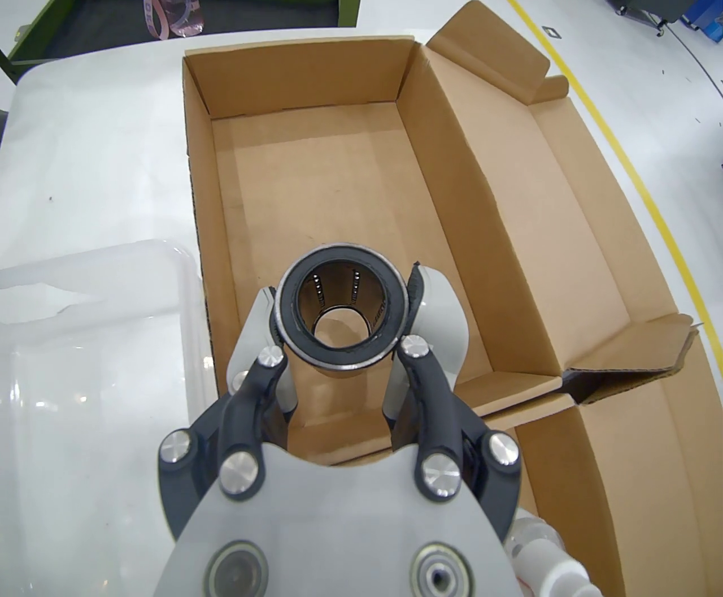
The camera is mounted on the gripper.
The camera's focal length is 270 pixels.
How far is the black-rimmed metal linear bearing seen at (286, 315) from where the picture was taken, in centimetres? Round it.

11

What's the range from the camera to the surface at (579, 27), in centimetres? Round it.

165

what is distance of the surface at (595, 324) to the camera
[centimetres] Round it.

22

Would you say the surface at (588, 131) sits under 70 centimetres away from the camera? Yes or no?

yes

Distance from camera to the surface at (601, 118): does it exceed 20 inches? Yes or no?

yes

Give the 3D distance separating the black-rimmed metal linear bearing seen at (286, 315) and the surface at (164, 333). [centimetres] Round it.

17

